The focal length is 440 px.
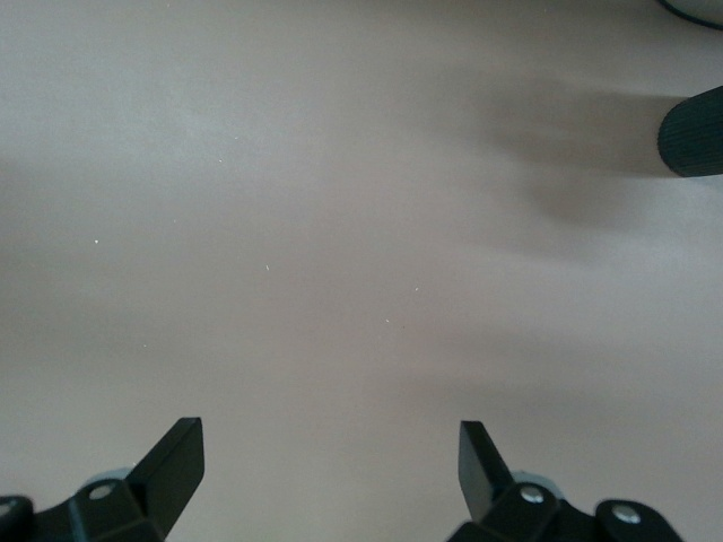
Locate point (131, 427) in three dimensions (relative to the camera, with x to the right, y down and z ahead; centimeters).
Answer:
(-31.6, 21.0, 58.8)

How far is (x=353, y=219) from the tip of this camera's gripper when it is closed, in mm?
406

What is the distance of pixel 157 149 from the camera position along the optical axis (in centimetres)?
53.9

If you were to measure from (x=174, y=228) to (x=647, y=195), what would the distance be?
59.8 cm

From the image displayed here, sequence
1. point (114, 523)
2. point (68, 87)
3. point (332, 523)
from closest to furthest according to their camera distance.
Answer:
point (114, 523), point (68, 87), point (332, 523)

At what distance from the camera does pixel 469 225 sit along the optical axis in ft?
1.804

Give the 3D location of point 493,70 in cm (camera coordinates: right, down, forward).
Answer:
(15.6, -24.5, 52.5)

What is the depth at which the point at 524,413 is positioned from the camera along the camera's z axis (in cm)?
58.2

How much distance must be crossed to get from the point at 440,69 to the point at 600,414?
0.495m

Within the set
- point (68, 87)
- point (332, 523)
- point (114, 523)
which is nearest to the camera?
point (114, 523)

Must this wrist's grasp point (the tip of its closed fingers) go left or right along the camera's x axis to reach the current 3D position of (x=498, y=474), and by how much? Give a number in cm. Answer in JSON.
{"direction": "right", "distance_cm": 4.6}

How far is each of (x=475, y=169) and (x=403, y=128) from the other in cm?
10.2

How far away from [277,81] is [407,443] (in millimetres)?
494

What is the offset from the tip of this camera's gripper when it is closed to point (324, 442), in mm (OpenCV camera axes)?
(-43, 169, 425)

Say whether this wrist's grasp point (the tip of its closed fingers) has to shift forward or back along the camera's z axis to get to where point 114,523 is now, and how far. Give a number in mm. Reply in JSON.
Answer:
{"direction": "back", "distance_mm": 68}

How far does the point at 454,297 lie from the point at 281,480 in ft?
1.127

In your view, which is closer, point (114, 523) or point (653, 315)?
point (114, 523)

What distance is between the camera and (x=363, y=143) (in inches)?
21.15

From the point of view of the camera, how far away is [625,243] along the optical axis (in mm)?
552

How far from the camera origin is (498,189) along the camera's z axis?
54.4 centimetres

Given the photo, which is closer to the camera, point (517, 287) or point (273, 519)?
point (517, 287)

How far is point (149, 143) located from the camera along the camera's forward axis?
0.539 meters

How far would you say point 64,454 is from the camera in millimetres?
594

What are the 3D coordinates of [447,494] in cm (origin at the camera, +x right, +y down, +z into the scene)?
(11.5, 30.5, 59.8)

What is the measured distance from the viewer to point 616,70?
1.721ft

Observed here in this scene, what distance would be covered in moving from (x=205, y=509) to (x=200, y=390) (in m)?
0.176

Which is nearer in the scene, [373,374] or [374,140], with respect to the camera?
[374,140]
